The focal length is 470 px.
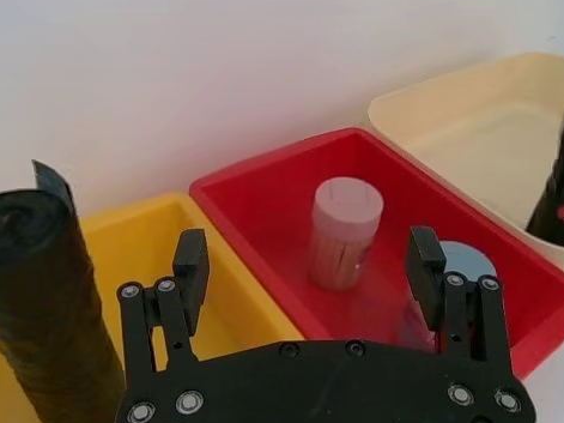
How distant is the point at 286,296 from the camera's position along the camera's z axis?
11.40 inches

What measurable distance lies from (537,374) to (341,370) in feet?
0.981

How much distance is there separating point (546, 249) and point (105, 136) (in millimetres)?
343

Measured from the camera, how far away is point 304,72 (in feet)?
1.493

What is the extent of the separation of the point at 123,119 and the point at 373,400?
13.01 inches

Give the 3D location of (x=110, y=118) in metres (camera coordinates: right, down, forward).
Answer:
(-0.132, -0.072, 0.369)

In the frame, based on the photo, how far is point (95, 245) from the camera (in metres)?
0.329

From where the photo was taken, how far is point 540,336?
0.919 ft

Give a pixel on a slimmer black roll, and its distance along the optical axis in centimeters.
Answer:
(34, 304), 19.3 centimeters

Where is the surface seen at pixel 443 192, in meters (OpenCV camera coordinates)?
(0.131, -0.016, 0.376)

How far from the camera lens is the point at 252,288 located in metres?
0.292

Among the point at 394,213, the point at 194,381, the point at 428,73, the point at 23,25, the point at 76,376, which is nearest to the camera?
the point at 194,381

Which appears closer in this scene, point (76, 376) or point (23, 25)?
point (76, 376)

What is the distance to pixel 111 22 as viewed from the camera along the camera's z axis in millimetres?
328

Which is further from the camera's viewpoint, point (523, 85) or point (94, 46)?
point (523, 85)

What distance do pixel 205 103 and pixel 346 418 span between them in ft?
1.152

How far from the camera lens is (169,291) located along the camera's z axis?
14.9 centimetres

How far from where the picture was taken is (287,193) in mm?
428
